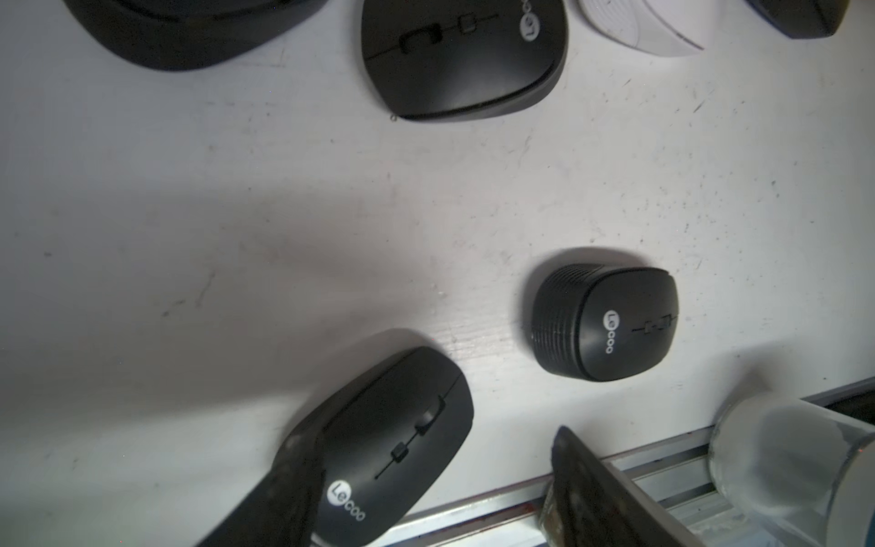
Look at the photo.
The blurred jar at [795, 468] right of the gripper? Yes.
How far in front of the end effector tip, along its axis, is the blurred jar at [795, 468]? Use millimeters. Approximately 58 mm.
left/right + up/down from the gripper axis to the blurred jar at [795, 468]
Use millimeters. 230 mm right, then 108 mm down.
